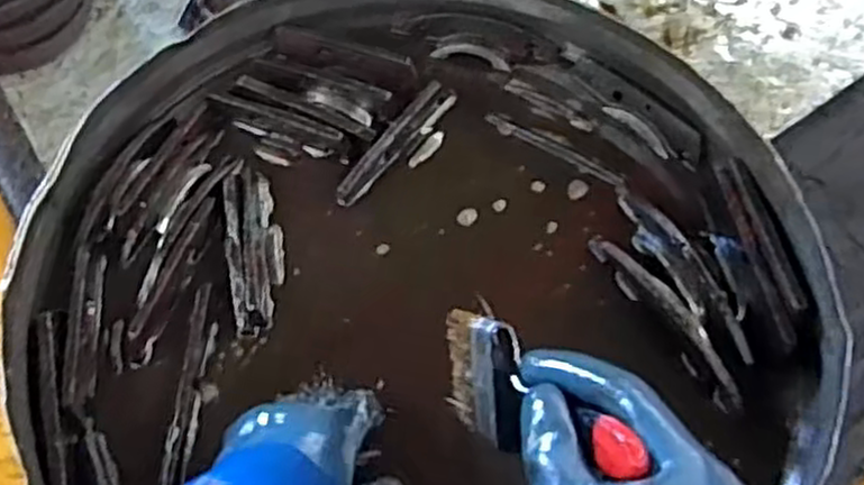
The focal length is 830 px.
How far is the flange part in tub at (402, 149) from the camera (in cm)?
73.0
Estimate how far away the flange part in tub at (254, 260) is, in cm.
68.1
